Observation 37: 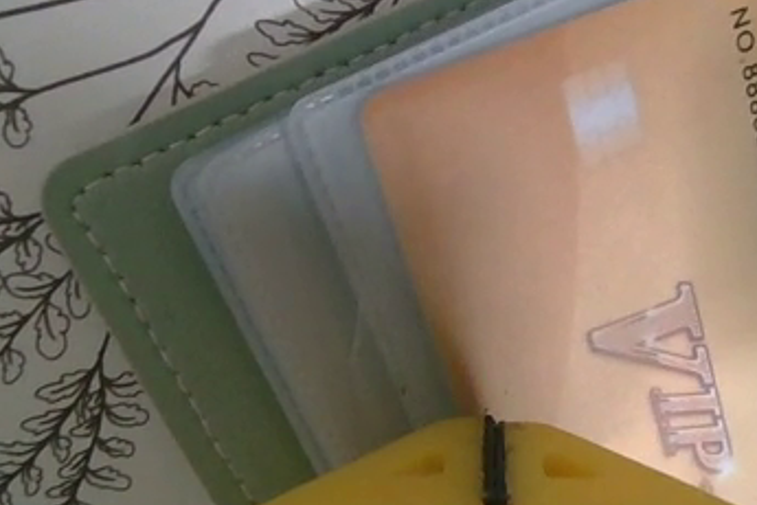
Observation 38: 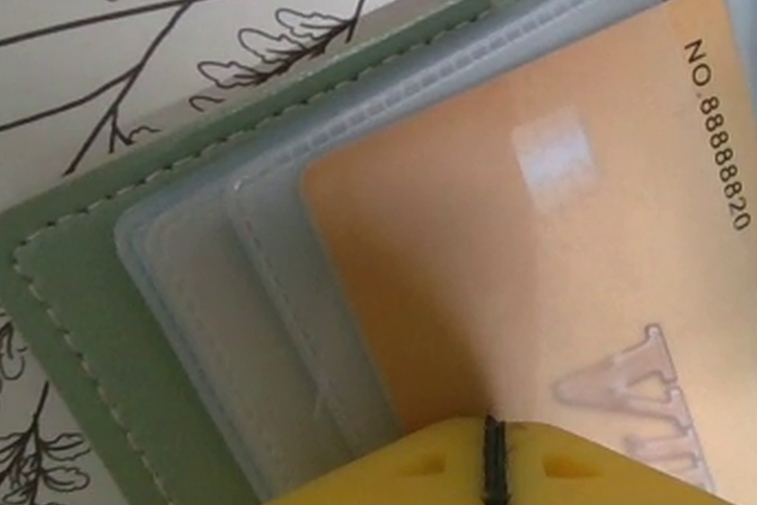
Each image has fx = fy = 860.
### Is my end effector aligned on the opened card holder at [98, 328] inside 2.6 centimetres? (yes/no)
No

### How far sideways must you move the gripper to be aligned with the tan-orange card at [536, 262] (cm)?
Right 0.5 centimetres

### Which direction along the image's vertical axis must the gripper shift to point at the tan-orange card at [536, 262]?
Up

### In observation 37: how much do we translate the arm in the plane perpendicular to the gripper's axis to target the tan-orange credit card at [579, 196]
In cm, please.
Right 1.0 centimetres and up 2.3 centimetres

